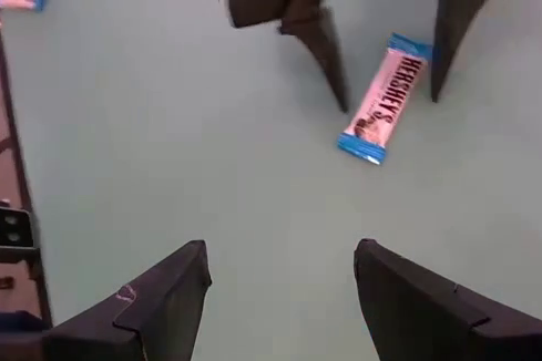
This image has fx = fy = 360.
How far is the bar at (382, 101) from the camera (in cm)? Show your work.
True span ≈ 9.7 cm
Edge pixels: (358, 156), (410, 40)
Apparent span = √((410 − 358)² + (156 − 40)²) = 127 px
Distance from the camera = focal length × true span ÷ apparent span = 360 × 9.7 ÷ 127 = 27.5 cm
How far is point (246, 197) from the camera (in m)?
0.292
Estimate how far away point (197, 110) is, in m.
0.326
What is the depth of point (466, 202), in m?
0.235
